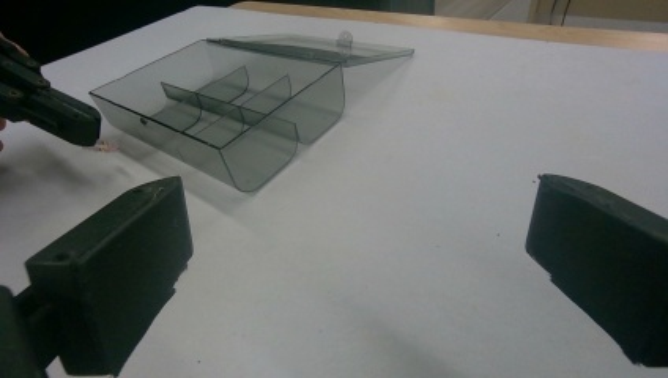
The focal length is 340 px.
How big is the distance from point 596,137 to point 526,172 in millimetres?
61

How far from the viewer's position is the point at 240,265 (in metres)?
0.190

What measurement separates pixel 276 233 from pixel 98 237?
5.67 inches

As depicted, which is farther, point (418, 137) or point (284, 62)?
point (284, 62)

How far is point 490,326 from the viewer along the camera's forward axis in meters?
0.147

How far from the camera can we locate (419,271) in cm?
17.1

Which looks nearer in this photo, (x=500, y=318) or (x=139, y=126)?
(x=500, y=318)

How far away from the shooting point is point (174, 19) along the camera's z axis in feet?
1.984

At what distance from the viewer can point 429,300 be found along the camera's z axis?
0.159 m

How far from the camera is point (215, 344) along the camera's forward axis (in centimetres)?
15.7

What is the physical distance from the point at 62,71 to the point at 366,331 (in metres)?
0.552

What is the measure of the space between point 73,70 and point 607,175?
606 millimetres

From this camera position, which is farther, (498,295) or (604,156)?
(604,156)

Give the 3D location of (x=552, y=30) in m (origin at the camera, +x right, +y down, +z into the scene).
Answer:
(0.258, -0.187, 0.401)

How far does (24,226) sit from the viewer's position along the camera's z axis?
0.240 meters

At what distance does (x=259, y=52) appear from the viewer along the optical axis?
31.1 centimetres

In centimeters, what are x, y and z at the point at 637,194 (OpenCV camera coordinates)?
(16.7, 0.3, 18.7)
